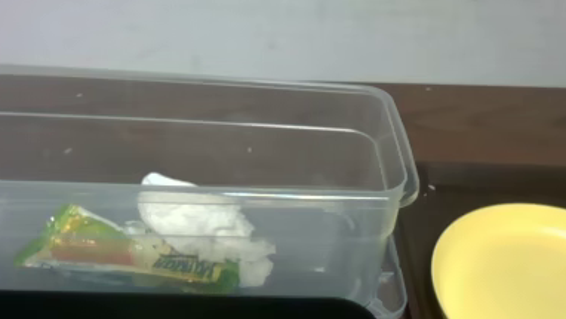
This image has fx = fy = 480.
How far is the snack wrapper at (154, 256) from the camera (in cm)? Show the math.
True size ≈ 9.9 cm
Edges: (42, 234), (237, 273)
Size in pixels = √((237 - 42)² + (273 - 234)²) = 199 px
Distance from the camera = focal length · true size / size in pixels = 480 · 9.9 / 199 = 23.9 cm
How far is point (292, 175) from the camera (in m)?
0.37
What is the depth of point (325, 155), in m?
0.36
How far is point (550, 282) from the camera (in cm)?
34.0
